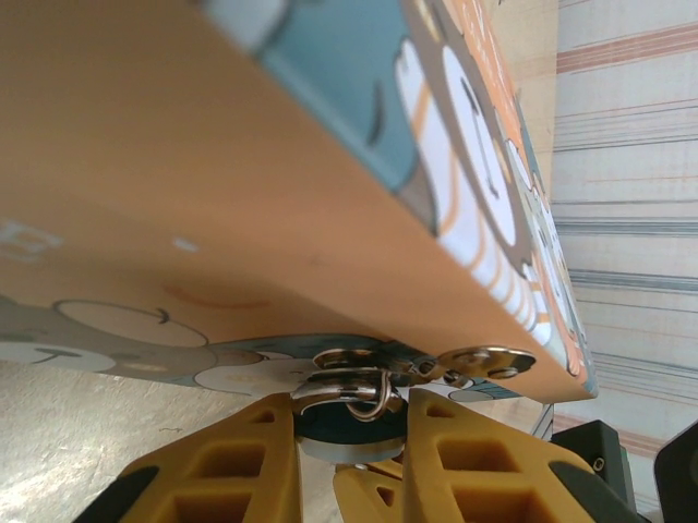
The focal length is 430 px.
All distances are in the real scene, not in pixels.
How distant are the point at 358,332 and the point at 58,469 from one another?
0.095 metres

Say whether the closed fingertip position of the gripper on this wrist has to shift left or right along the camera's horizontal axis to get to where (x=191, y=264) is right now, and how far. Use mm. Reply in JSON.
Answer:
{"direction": "left", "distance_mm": 21}

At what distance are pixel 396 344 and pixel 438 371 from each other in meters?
0.015

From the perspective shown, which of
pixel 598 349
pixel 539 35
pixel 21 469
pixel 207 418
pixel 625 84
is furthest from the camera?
pixel 598 349

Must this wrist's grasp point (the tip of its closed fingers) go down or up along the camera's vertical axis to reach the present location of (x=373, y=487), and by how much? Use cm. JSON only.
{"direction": "down", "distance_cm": 3.7}

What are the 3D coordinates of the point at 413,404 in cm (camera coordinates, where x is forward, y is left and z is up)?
(8.3, -1.4, -2.9)

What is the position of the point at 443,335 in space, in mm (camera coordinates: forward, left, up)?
(71, -16, -13)

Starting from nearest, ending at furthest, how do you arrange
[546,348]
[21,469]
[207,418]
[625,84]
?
[546,348] < [21,469] < [207,418] < [625,84]

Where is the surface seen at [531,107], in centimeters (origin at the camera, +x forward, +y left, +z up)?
(44.4, -19.7, 15.9)

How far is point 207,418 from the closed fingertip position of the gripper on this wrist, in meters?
0.074

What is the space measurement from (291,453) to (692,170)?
0.635m

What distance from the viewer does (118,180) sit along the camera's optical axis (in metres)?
0.041

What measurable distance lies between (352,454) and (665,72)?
64.1 centimetres

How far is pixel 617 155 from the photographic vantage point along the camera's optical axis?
1.819ft

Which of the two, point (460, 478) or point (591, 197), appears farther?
point (591, 197)

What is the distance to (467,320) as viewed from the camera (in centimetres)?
6.5

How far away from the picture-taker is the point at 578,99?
1.880 ft

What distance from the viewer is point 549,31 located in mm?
485

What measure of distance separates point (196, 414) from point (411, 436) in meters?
0.096

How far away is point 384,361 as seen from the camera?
8.4 centimetres

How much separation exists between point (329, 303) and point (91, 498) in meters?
0.106

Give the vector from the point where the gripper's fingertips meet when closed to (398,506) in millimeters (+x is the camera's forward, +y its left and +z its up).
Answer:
(35, -16, -41)

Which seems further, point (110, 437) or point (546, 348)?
point (110, 437)

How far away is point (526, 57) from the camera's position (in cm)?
41.8

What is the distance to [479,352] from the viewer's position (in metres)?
0.074

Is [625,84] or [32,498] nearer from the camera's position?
[32,498]

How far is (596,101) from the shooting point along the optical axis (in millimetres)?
562
